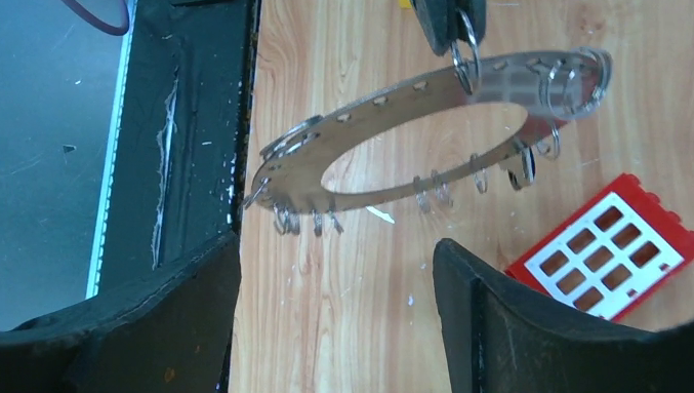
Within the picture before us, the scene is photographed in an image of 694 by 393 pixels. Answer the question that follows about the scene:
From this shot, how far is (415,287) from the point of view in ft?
1.05

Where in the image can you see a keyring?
(293, 167)

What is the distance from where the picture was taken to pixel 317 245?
34.2 centimetres

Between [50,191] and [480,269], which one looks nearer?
[480,269]

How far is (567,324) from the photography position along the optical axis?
0.226 feet

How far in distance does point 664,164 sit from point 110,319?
1.131ft

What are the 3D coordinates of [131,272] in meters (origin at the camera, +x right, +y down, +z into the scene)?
(-0.180, 0.063, 0.370)

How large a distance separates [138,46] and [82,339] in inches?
16.58

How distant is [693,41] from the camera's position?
0.31 meters

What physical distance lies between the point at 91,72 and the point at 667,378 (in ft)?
1.62

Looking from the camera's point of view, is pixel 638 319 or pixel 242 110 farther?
pixel 242 110

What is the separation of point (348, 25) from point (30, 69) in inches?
13.02

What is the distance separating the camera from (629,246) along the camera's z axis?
262 millimetres

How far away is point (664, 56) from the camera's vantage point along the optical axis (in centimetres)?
31.2

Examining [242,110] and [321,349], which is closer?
[321,349]

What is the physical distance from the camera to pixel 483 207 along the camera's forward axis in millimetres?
320

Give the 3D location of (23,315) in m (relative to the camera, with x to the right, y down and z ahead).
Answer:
(-0.284, 0.104, 0.387)

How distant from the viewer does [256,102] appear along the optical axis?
0.38 metres
